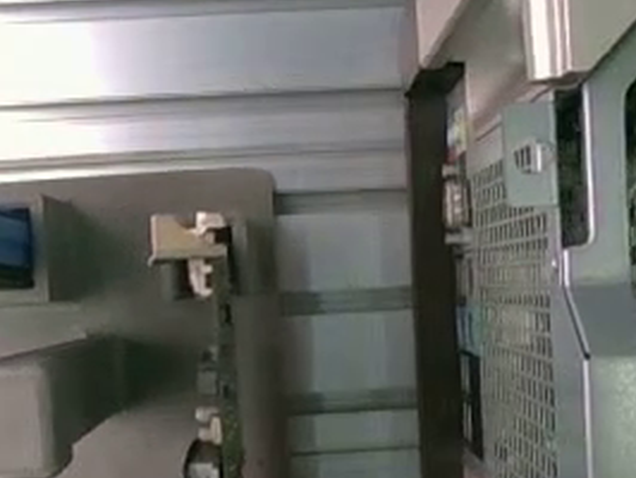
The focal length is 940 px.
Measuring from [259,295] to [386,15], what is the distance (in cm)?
12.1

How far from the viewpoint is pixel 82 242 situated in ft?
1.196

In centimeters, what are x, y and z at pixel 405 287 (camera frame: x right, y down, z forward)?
(3.4, 2.0, 37.3)

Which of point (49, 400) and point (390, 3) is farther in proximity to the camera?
point (390, 3)

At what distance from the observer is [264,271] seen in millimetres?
367

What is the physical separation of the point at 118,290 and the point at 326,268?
0.081m

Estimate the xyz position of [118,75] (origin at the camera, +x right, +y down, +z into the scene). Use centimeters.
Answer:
(-7.8, -6.4, 37.5)

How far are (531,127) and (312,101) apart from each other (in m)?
0.164

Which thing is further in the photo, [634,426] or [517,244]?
[517,244]

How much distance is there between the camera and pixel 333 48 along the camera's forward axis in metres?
0.377

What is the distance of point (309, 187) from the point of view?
0.374m

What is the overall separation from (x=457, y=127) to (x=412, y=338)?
0.087 meters

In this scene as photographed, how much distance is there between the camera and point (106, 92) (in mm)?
374

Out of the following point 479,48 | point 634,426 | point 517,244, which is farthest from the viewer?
point 479,48

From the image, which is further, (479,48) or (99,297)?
(99,297)

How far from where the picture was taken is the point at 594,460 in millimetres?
204

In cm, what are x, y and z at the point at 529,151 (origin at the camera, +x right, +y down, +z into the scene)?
(5.0, -2.0, 22.3)

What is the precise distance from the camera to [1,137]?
372 millimetres

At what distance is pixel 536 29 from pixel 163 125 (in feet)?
0.626

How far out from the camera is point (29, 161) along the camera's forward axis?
37.2 centimetres

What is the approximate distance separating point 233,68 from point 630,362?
220 millimetres

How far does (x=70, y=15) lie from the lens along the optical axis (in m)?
0.376

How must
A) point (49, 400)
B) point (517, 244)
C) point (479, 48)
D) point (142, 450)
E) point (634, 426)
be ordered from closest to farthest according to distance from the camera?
point (634, 426) → point (49, 400) → point (517, 244) → point (479, 48) → point (142, 450)
